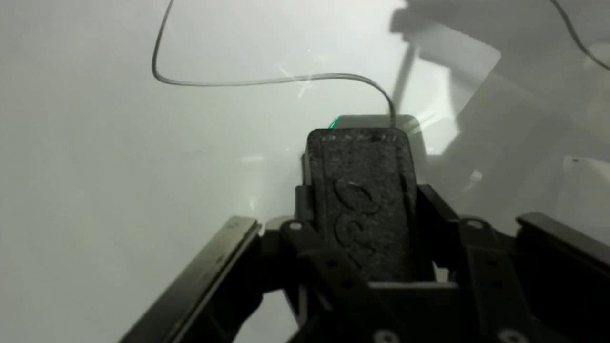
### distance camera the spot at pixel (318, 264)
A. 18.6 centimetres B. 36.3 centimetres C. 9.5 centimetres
C. 9.5 centimetres

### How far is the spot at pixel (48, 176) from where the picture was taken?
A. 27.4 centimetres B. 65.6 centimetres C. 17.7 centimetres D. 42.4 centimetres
A. 27.4 centimetres

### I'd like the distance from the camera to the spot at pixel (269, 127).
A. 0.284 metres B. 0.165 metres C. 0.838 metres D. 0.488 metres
A. 0.284 metres

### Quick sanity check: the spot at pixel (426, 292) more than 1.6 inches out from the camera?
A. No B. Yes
B. Yes

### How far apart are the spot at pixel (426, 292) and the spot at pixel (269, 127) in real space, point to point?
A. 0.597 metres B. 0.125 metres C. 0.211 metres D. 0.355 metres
C. 0.211 metres

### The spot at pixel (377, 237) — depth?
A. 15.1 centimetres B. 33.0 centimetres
A. 15.1 centimetres

